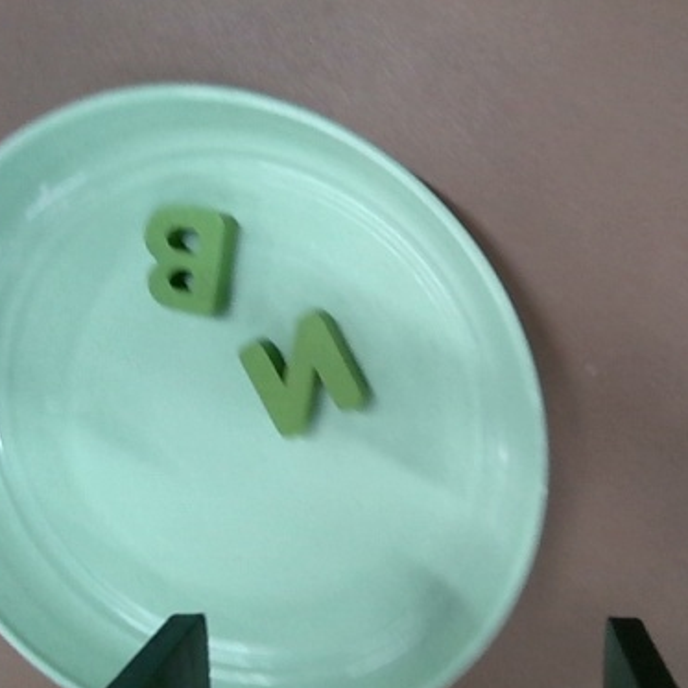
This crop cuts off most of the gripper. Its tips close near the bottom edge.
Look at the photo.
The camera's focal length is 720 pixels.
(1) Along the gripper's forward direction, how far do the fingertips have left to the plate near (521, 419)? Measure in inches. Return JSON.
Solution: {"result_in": 1.4}
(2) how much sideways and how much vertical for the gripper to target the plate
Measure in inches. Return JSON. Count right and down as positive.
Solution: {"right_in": 1.2, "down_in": -2.0}
